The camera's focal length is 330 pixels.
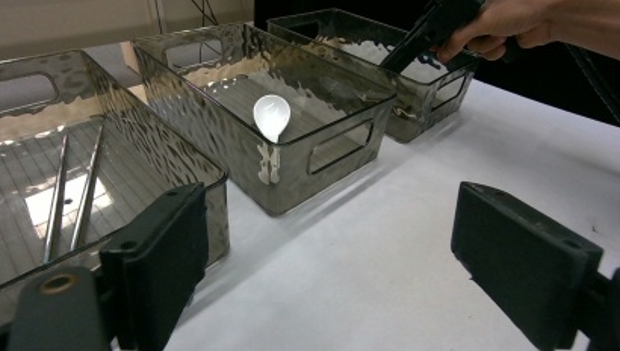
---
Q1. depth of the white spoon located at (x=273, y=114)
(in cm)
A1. The camera is 37.7 centimetres from the white spoon located at (x=273, y=114).

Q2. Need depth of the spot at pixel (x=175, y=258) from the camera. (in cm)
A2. Around 7.4 centimetres.

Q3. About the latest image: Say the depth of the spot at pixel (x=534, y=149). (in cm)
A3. It's about 40.9 centimetres away.

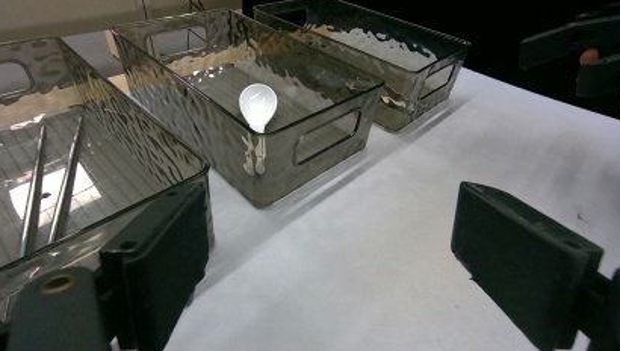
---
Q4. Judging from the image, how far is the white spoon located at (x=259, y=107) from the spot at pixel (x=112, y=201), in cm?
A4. Looks like 17.7 centimetres.

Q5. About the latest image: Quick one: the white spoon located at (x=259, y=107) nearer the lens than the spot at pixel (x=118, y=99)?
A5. No

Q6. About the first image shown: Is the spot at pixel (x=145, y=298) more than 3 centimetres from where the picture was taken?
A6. Yes

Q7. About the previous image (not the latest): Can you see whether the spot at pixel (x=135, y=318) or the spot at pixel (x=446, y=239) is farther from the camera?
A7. The spot at pixel (x=446, y=239) is further.

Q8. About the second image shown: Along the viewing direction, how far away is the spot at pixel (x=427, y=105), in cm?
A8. Roughly 41.4 centimetres from the viewpoint.

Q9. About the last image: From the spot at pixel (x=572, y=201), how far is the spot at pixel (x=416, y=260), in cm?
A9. I'd say 19.6 centimetres.

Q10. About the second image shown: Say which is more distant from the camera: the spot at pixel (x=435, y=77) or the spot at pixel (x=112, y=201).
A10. That would be the spot at pixel (x=435, y=77).

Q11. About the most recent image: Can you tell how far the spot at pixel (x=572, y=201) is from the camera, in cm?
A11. Maybe 32.5 centimetres.

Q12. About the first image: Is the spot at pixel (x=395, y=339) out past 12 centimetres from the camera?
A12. Yes

